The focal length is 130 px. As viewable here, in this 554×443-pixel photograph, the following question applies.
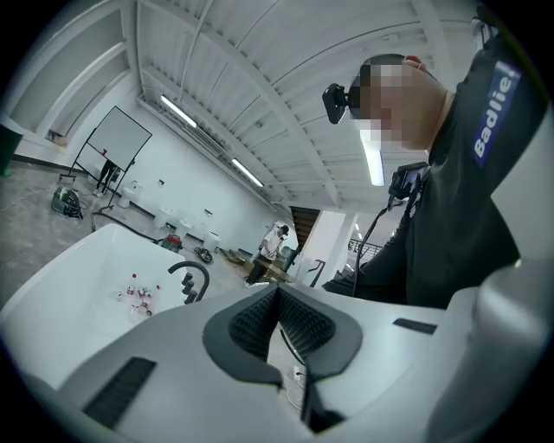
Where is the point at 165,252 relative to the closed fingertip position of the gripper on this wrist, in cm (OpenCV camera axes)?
(-108.3, 24.5, 90.5)

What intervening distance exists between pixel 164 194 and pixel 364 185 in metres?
5.455

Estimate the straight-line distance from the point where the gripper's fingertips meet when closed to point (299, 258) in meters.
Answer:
3.625

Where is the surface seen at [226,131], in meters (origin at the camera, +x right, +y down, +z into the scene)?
(-1.279, -2.257, 2.763)

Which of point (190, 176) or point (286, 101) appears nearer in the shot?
point (286, 101)

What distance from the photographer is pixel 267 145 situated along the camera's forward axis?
2790 millimetres

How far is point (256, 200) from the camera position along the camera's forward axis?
18.220 feet

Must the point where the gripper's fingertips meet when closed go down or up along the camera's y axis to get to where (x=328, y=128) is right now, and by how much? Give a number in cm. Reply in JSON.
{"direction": "up", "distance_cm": 149.4}

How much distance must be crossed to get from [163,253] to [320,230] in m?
3.613

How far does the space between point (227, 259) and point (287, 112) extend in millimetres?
4428

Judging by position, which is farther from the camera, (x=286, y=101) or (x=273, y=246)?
(x=273, y=246)

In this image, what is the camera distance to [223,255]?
4457mm

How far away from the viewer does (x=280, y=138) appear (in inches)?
94.58

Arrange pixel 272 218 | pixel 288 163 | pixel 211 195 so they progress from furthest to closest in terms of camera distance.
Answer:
pixel 272 218, pixel 211 195, pixel 288 163

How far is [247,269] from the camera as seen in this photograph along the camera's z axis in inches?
168.48

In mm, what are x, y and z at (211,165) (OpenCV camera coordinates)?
(-2354, -1989, 4176)

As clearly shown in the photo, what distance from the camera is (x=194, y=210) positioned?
408.6cm

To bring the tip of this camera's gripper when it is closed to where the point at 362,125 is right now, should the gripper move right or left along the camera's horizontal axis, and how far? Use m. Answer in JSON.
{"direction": "right", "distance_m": 0.960}

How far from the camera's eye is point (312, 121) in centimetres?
172.0

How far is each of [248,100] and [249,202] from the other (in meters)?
3.891

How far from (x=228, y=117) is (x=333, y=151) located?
2.364 metres

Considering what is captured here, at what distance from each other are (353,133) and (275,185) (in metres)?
2.840

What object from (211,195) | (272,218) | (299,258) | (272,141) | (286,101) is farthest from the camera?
(272,218)

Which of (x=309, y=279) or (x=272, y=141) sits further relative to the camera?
(x=309, y=279)

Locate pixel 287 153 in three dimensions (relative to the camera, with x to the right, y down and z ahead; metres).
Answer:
(0.228, -1.524, 2.737)

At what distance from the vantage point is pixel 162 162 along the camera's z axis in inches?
123.14

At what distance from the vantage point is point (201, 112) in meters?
2.277
